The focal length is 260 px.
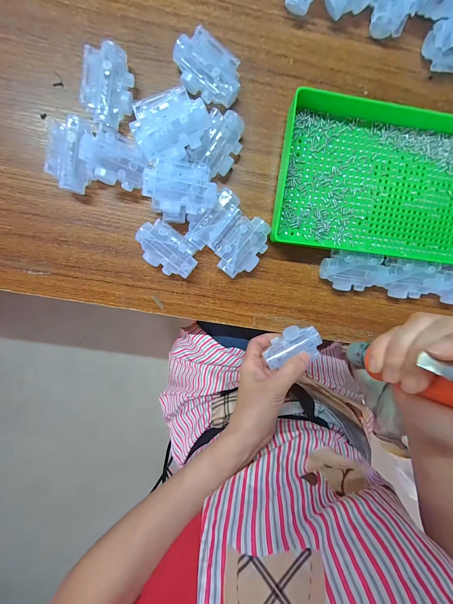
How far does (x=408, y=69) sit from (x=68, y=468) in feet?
6.096

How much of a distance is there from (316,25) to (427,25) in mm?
118

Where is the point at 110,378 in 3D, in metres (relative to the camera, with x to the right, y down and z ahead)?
(-0.665, 0.442, 1.474)

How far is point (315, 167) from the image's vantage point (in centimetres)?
28.6

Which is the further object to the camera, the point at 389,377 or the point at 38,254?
the point at 38,254

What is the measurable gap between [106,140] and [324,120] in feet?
0.744

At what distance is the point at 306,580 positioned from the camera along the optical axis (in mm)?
148

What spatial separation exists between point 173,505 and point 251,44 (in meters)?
0.481

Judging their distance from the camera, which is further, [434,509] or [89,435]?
[89,435]

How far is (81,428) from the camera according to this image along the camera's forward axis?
1.399 m

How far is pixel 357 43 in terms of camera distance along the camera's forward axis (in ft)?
0.918

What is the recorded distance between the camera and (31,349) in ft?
3.750

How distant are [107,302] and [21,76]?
245mm

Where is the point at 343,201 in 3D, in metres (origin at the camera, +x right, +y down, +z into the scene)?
(0.133, -0.114, 0.292)

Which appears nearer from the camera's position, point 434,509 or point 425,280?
point 434,509

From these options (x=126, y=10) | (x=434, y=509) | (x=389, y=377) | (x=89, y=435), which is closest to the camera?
(x=389, y=377)

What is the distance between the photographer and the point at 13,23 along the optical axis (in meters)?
0.258

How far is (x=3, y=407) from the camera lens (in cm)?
112.4

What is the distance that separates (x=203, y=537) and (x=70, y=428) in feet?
4.932

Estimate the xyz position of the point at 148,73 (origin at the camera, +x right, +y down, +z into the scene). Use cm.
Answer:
(-8.3, -24.2, 27.2)

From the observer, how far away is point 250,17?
26.9 centimetres

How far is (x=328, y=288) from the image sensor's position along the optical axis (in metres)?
0.321

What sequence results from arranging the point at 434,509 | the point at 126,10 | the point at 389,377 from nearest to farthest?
the point at 389,377 < the point at 434,509 < the point at 126,10
